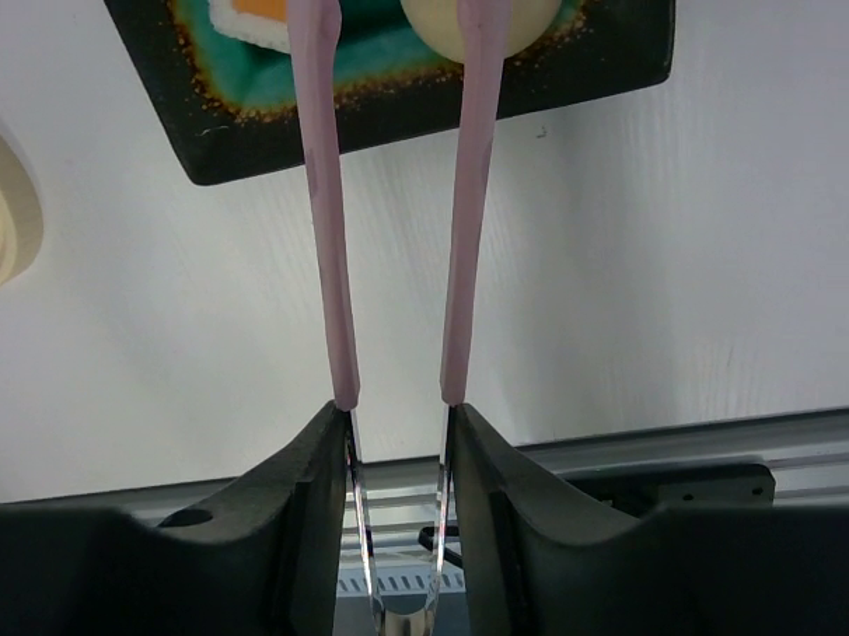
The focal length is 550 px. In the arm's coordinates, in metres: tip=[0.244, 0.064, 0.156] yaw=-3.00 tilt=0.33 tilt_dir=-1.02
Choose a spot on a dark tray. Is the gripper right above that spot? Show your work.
Dark tray: pixel (222, 91)
Where the gripper would land: (443, 222)
Gap right in the image ≈ -0.095 m
Gap up in the image ≈ 0.063 m
Image right, in the arm's axes = (cos(yaw), sin(yaw)) = (cos(-3.00), sin(-3.00)) = (-0.990, -0.141)
Image up, in the arm's axes = (-sin(yaw), cos(yaw)) = (0.141, -0.990)
Move = gap right × image right + gap up × image up = -0.095 × (-0.990, -0.141) + 0.063 × (0.141, -0.990) = (0.103, -0.049) m
Target = tip + move = (0.244, 0.064) + (0.103, -0.049) = (0.347, 0.015) m
Distance to move = √(0.103² + (-0.049)²) = 0.114 m
Lined up (within 0.02 m)? 0.114 ≥ 0.02, so no
